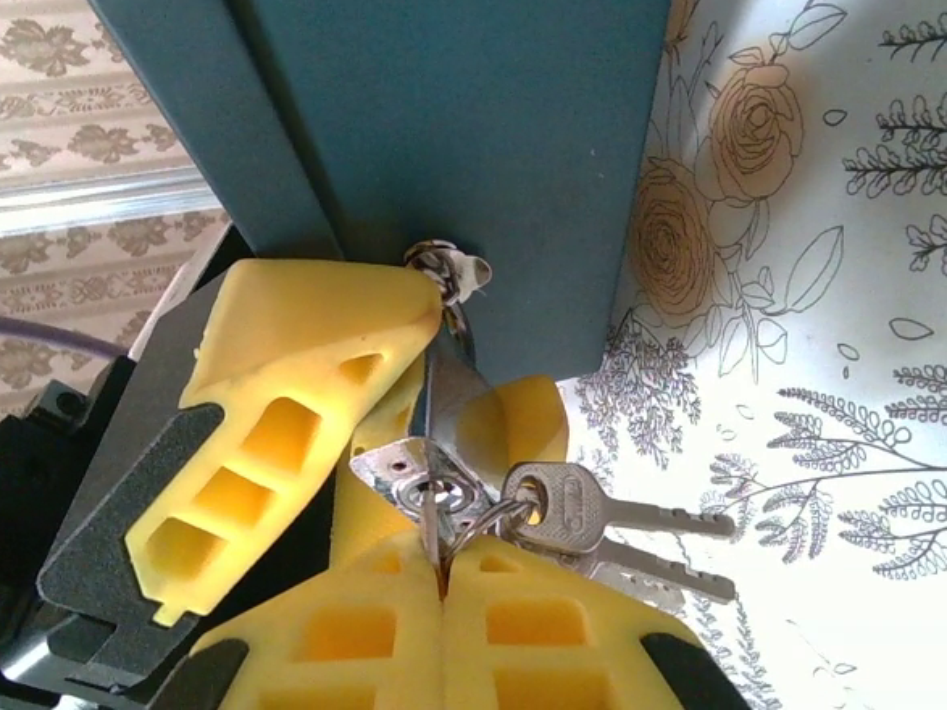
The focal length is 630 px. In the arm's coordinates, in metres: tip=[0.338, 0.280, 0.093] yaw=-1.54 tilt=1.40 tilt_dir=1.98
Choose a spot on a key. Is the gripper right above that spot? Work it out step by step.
Key: at (431, 522)
Spot straight below the gripper: (900, 466)
Error right in the picture ≈ -0.004 m
Error up in the picture ≈ 0.007 m (as if seen from straight overhead; perspective puts the point's pixel below the landing spot)
Picture right, in the arm's axes = (cos(yaw), sin(yaw)) = (cos(-1.54), sin(-1.54)) = (0.031, -1.000)
Picture up, in the arm's axes = (-sin(yaw), cos(yaw)) = (1.000, 0.031)
Move = error right · picture right + error up · picture up = -0.004 · (0.031, -1.000) + 0.007 · (1.000, 0.031) = (0.007, 0.004) m
Goal = tip + move = (0.338, 0.280) + (0.007, 0.004) = (0.345, 0.284) m
Distance to move = √(0.007² + 0.004²) = 0.008 m
Lined up (within 0.02 m)? 0.008 < 0.02, so yes
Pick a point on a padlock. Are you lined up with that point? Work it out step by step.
Padlock: at (441, 455)
Spot straight below the gripper: (900, 466)
Error right in the picture ≈ -0.013 m
Error up in the picture ≈ 0.008 m
Picture right, in the arm's axes = (cos(yaw), sin(yaw)) = (cos(-1.54), sin(-1.54)) = (0.031, -1.000)
Picture up, in the arm's axes = (-sin(yaw), cos(yaw)) = (1.000, 0.031)
Move = error right · picture right + error up · picture up = -0.013 · (0.031, -1.000) + 0.008 · (1.000, 0.031) = (0.008, 0.013) m
Goal = tip + move = (0.338, 0.280) + (0.008, 0.013) = (0.346, 0.293) m
Distance to move = √(0.008² + 0.013²) = 0.015 m
Lined up (within 0.02 m)? 0.015 < 0.02, so yes
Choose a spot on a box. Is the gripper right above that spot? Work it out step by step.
Box: at (465, 96)
Spot straight below the gripper: (900, 466)
Error right in the picture ≈ -0.053 m
Error up in the picture ≈ 0.046 m
Picture right, in the arm's axes = (cos(yaw), sin(yaw)) = (cos(-1.54), sin(-1.54)) = (0.031, -1.000)
Picture up, in the arm's axes = (-sin(yaw), cos(yaw)) = (1.000, 0.031)
Move = error right · picture right + error up · picture up = -0.053 · (0.031, -1.000) + 0.046 · (1.000, 0.031) = (0.044, 0.054) m
Goal = tip + move = (0.338, 0.280) + (0.044, 0.054) = (0.382, 0.334) m
Distance to move = √(0.044² + 0.054²) = 0.070 m
Lined up (within 0.02 m)? 0.070 ≥ 0.02, so no
